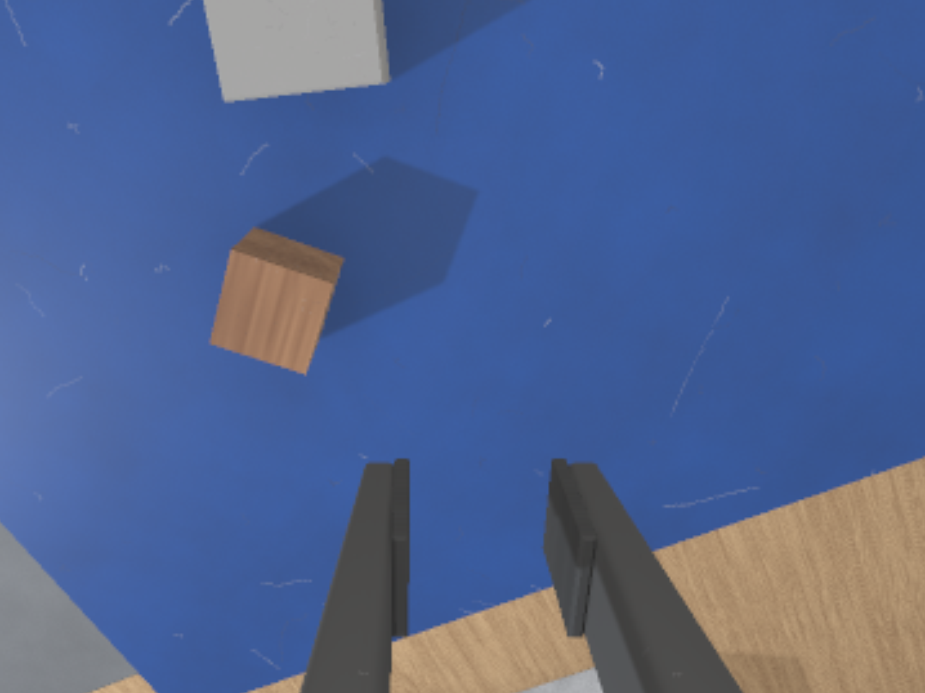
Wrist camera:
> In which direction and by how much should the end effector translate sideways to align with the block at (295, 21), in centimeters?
3.9 centimeters to the left, more or less.
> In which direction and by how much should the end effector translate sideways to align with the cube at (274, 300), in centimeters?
5.0 centimeters to the left, more or less.
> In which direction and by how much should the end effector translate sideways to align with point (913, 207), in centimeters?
14.4 centimeters to the right, more or less.
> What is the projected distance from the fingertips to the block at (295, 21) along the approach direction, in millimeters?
About 99 millimeters, forward only.
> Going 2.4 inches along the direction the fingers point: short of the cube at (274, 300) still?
Yes
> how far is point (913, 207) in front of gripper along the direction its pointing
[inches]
Approximately 5.1 inches.
